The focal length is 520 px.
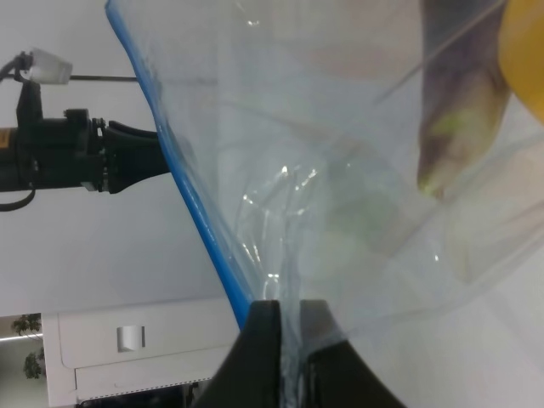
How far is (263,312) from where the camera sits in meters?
0.11

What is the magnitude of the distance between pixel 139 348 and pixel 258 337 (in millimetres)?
1389

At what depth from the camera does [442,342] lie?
292mm

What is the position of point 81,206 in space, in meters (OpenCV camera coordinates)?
(-0.264, 0.002, 0.715)

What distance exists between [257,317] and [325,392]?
0.087 ft

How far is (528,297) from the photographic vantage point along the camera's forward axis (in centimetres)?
25.0

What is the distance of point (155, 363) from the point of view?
55.82 inches

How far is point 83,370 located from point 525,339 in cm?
131.2

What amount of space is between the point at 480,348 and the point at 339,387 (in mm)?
219

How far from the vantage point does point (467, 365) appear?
0.28 meters

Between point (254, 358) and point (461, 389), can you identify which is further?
point (461, 389)

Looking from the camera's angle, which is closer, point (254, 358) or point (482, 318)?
point (254, 358)

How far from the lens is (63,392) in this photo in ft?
4.50

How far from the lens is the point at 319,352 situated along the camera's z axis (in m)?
0.09

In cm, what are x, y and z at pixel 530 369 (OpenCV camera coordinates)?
(12.2, 7.8, 24.9)

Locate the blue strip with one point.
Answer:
(200, 213)

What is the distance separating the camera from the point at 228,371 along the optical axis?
85mm
